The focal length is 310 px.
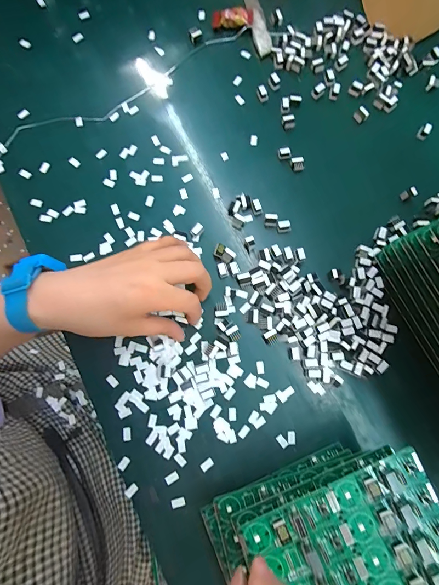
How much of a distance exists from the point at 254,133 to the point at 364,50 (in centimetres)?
16.9

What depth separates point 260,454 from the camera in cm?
28.8

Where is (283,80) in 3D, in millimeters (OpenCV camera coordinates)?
(74, -249, 360)

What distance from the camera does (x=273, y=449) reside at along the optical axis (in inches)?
11.36

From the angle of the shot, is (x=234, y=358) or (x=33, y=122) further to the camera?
(x=33, y=122)

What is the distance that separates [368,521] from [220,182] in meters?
0.321

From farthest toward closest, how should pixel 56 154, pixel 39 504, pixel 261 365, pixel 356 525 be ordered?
pixel 56 154 → pixel 261 365 → pixel 39 504 → pixel 356 525

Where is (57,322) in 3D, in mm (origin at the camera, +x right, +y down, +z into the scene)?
(-126, 23, 248)

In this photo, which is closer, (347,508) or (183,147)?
(347,508)

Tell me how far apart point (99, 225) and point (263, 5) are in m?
0.335

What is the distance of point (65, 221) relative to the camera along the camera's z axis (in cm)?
33.2

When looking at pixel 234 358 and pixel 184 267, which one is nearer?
pixel 184 267

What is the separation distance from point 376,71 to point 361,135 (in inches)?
2.88

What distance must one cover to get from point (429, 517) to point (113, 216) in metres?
0.367

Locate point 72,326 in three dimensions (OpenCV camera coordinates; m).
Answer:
(-0.116, 0.026, 0.251)

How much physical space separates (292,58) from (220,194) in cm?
18.5

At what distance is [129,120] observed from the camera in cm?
35.4

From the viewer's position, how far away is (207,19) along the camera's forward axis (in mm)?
381

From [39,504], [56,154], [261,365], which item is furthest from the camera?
[56,154]

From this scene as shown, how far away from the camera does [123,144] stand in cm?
34.4

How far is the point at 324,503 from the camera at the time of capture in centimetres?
21.7

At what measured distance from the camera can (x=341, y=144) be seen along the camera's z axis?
0.359 meters

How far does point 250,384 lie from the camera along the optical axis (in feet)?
0.983
